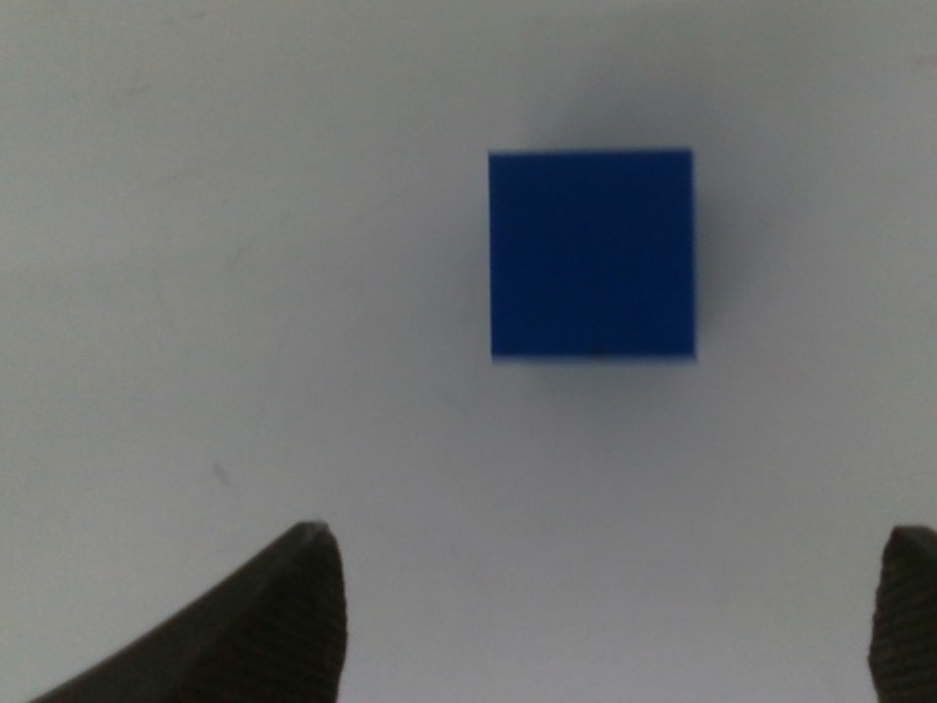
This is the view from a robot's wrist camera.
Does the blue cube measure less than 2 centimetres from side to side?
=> Nope
